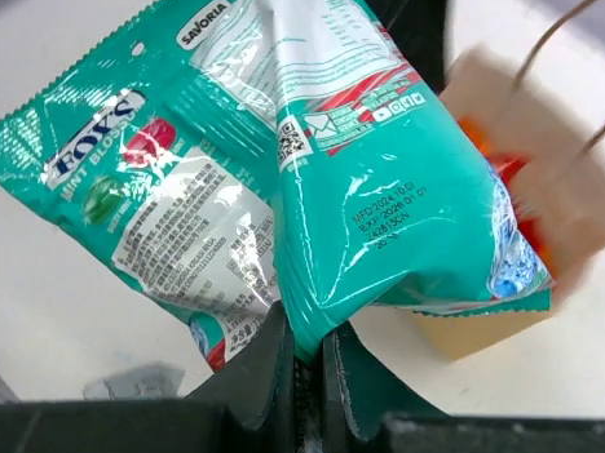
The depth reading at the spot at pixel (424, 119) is 0.140 metres.
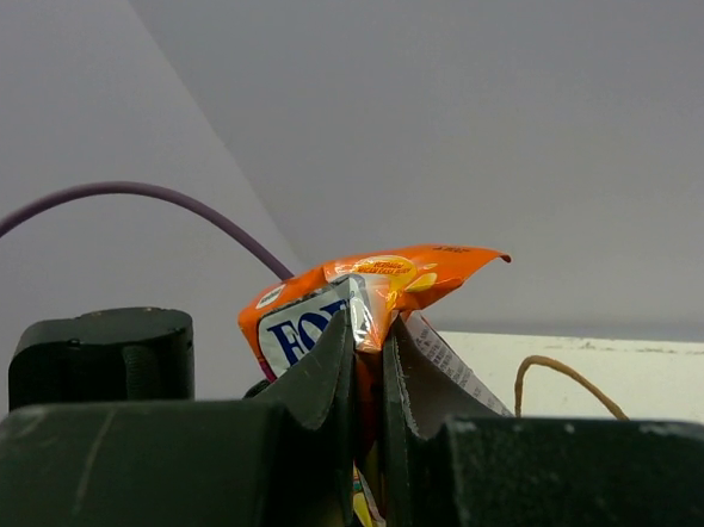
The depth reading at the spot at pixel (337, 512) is 0.066 metres.
